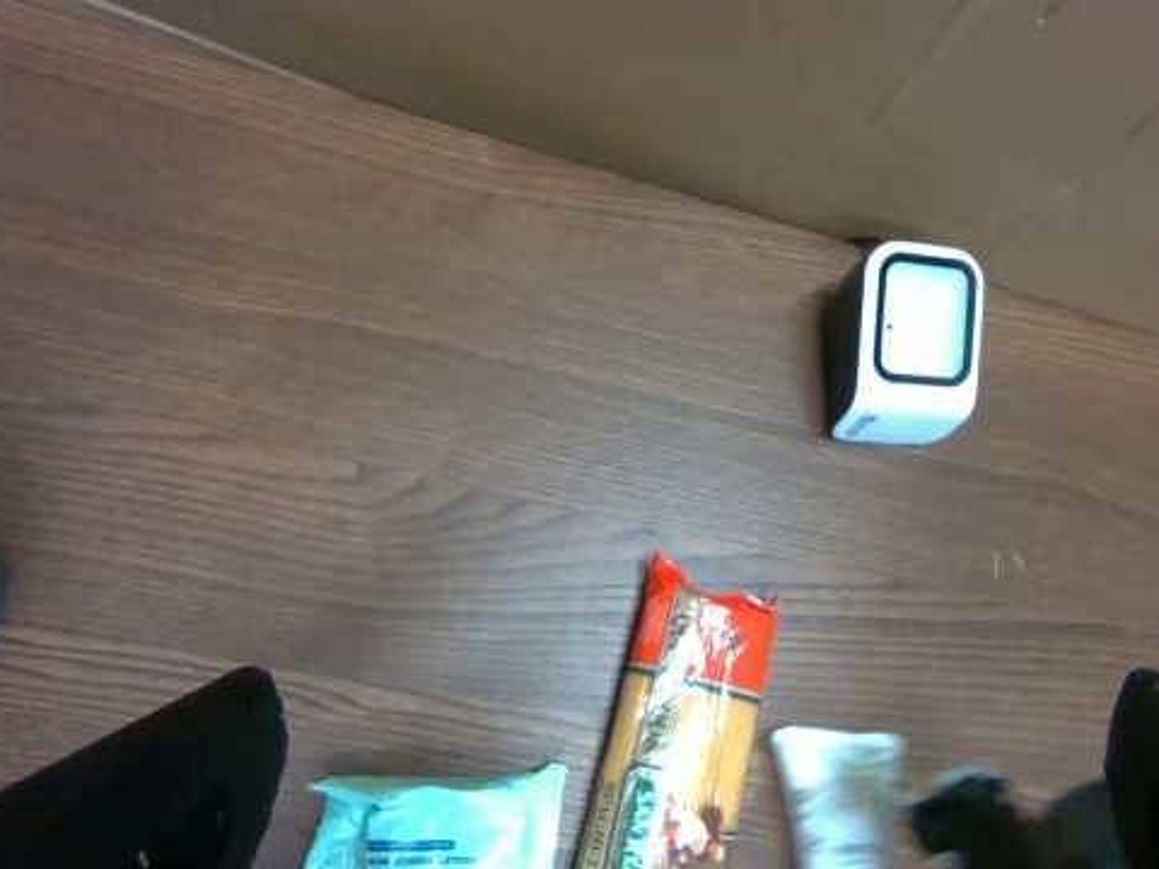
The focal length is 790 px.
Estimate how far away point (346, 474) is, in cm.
47.3
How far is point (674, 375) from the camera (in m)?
0.548
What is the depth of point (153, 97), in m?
0.512
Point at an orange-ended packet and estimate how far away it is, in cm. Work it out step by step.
Position in the image: (662, 819)
Opposite edges: (617, 711), (751, 743)
Size in pixels = √((751 - 617)² + (743 - 711)²) = 138 px
Real size ≈ 8.1 cm
Depth = focal length · real size / size in pixels = 790 · 8.1 / 138 = 46.4 cm
